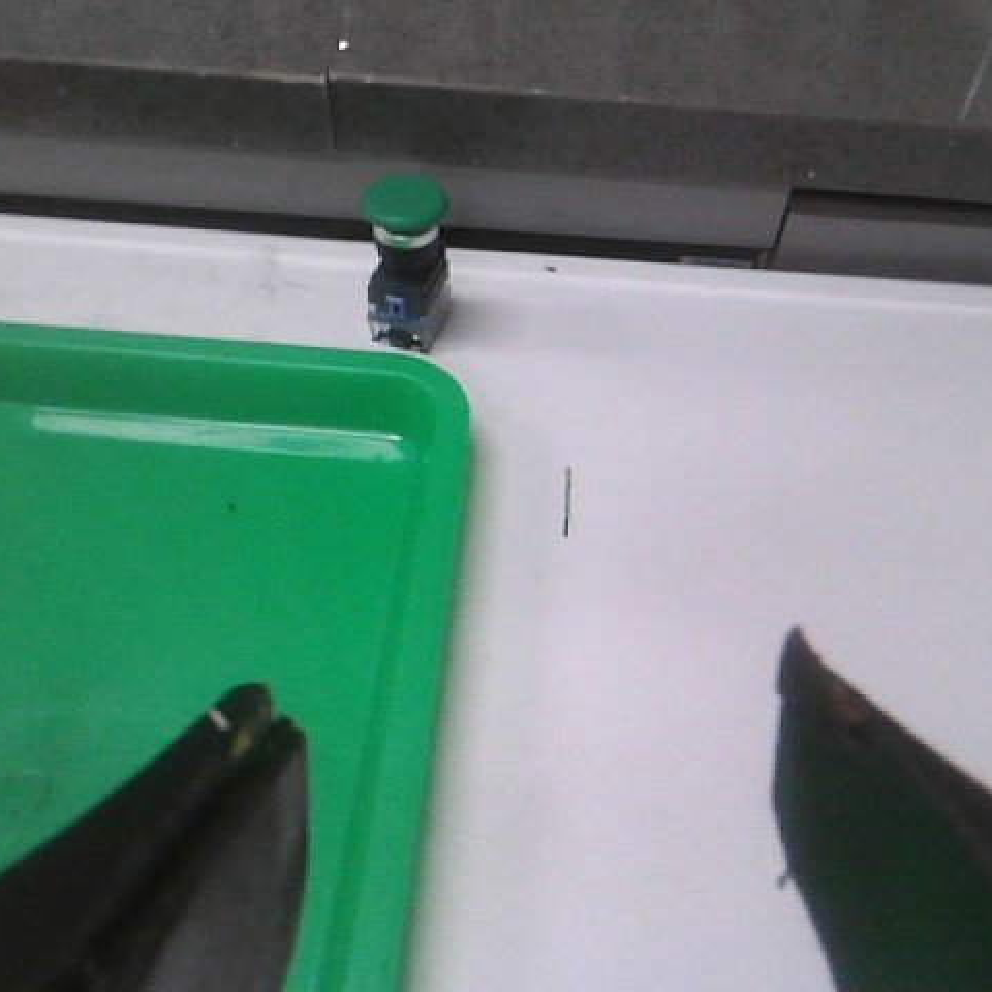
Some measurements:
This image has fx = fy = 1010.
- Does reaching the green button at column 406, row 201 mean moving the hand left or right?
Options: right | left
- left
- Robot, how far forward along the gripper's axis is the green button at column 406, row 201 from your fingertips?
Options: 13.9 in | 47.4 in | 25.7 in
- 13.9 in
